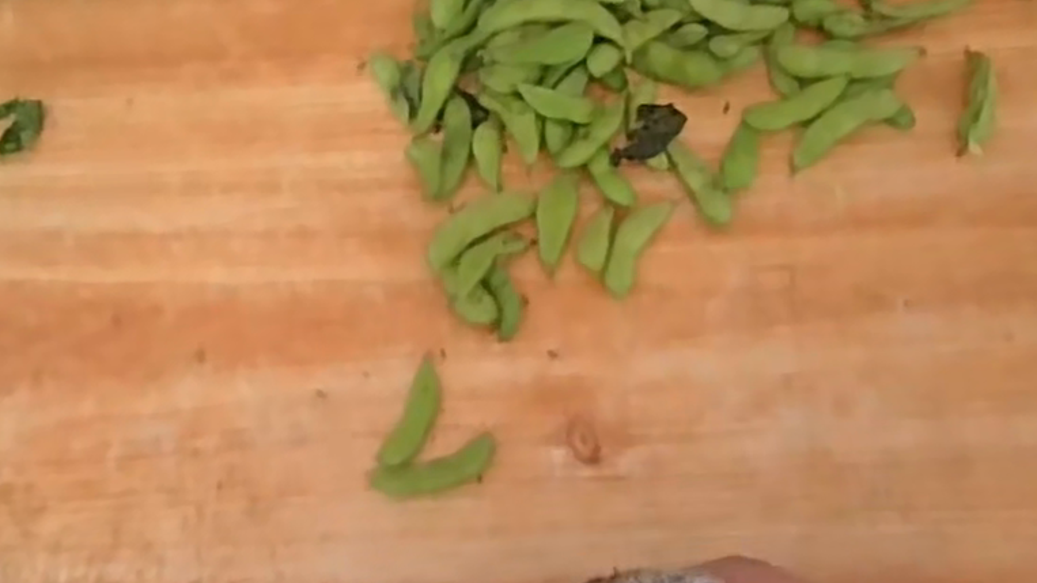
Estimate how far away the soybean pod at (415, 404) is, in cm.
34.8
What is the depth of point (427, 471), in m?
0.34
